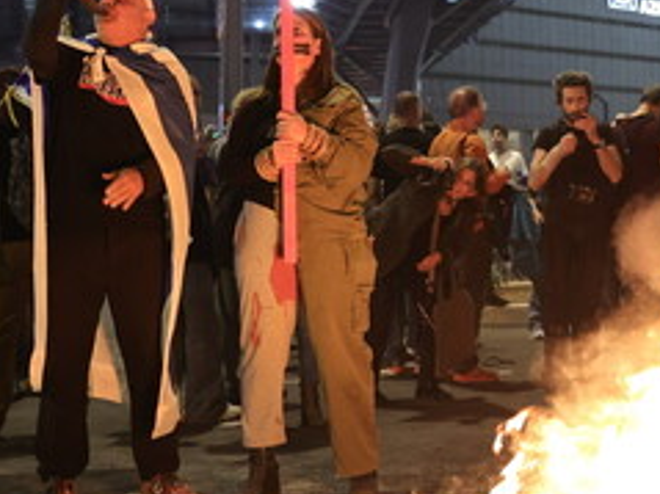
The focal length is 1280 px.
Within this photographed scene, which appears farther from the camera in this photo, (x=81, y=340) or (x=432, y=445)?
(x=432, y=445)

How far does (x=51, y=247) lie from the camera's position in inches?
207

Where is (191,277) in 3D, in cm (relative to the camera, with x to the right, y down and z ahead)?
(-80, 17, 776)

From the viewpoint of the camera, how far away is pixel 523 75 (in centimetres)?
6696

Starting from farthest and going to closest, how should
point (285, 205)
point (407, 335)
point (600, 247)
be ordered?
point (407, 335)
point (600, 247)
point (285, 205)

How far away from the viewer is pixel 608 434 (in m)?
3.94

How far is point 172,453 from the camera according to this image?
5495 mm

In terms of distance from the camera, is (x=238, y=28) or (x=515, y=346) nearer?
(x=515, y=346)

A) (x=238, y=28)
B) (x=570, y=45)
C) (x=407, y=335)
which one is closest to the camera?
(x=407, y=335)

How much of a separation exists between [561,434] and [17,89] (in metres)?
3.67

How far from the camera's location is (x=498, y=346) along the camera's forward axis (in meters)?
11.6

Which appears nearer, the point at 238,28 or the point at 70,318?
the point at 70,318

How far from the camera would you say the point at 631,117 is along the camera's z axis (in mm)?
8505

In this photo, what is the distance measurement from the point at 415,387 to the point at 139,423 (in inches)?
146

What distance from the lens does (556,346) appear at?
8133 millimetres

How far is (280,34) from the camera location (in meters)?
5.25

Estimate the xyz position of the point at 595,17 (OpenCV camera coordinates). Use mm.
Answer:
(14747, -12789, 69858)

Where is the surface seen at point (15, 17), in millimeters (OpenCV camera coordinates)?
(-11823, -8738, 50093)

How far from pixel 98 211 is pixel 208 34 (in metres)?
49.9

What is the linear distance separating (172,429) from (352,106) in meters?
1.51

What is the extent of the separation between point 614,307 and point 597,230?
0.88m

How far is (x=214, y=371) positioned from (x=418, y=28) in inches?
988

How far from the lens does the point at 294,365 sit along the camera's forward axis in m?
10.8
